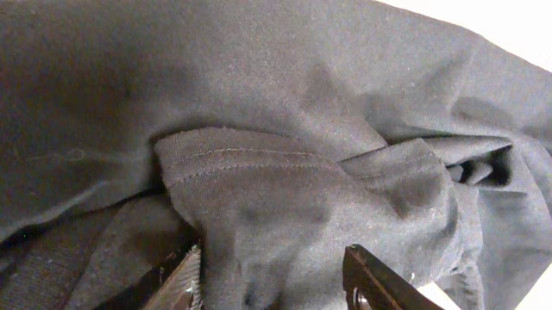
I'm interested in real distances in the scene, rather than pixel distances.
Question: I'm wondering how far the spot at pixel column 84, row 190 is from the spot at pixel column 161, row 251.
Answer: 37 mm

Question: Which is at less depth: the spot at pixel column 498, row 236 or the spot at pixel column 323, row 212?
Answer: The spot at pixel column 323, row 212

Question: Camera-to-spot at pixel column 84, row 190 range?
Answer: 103 mm

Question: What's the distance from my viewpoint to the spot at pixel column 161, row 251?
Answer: 101 mm

